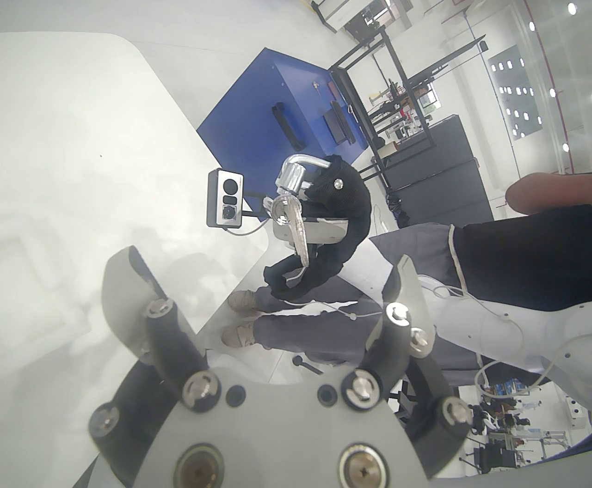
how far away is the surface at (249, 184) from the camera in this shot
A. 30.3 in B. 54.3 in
A
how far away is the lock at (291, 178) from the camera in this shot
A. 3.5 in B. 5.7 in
B
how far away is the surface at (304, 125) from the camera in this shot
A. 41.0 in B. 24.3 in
B
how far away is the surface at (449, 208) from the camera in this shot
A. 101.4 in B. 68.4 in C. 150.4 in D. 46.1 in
C
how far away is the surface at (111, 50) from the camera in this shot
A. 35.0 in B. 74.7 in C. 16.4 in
C
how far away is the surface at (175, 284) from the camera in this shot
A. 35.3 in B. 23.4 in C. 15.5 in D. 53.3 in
C
